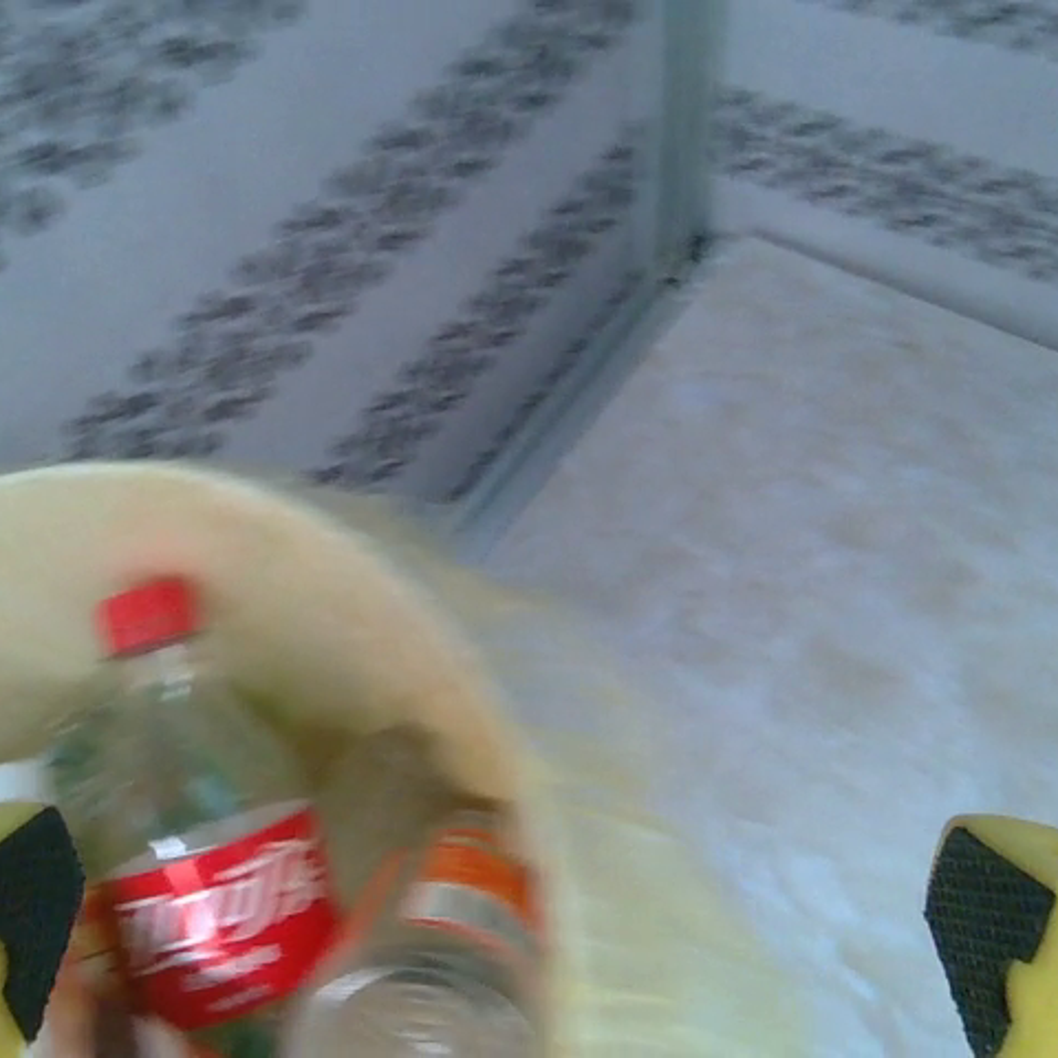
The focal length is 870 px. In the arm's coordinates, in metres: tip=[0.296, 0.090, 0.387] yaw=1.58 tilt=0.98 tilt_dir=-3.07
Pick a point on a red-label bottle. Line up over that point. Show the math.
Red-label bottle: at (212, 882)
Going straight down, the gripper lands at: (542, 928)
Gap right in the picture ≈ -0.096 m
Gap up in the picture ≈ 0.018 m
Picture right, in the arm's axes = (cos(yaw), sin(yaw)) = (cos(1.58), sin(1.58)) = (-0.009, 1.000)
Picture up, in the arm's axes = (-sin(yaw), cos(yaw)) = (-1.000, -0.009)
Move = gap right × picture right + gap up × picture up = -0.096 × (-0.009, 1.000) + 0.018 × (-1.000, -0.009) = (-0.017, -0.096) m
Goal = tip + move = (0.296, 0.090) + (-0.017, -0.096) = (0.279, -0.006) m
Length of the move = √((-0.017)² + (-0.096)²) = 0.097 m
Lined up already (within 0.02 m)? 0.097 ≥ 0.02, so no
